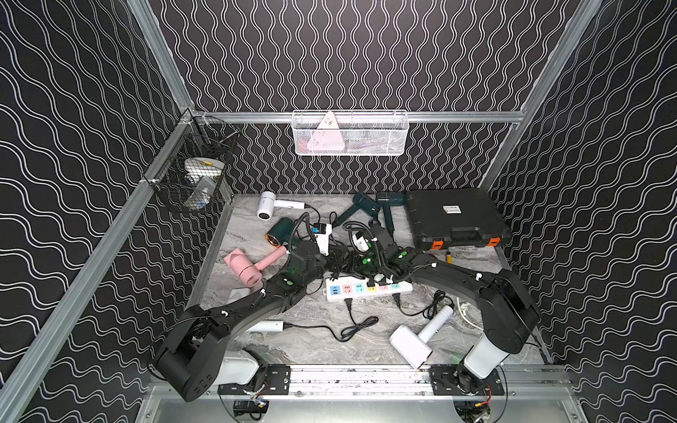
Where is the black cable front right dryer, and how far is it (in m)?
(429, 311), 0.877 m
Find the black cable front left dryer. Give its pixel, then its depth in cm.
(371, 321), 84.9 cm
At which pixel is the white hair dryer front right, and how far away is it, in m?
(414, 346), 0.782 m
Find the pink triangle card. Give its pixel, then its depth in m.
(328, 134), 0.938 m
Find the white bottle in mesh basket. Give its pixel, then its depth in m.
(199, 198), 0.841 m
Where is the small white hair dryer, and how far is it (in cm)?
(268, 200), 114.3 cm
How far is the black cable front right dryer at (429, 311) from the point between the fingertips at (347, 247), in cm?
35.2
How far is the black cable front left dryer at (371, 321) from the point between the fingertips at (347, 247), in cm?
25.1
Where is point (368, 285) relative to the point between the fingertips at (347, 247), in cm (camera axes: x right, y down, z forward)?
7.6, 13.8, 8.6
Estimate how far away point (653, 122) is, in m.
0.55
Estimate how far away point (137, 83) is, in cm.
70.6
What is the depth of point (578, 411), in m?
0.72
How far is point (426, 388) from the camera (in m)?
0.75
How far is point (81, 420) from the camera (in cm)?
55.5
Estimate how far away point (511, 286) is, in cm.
48.0
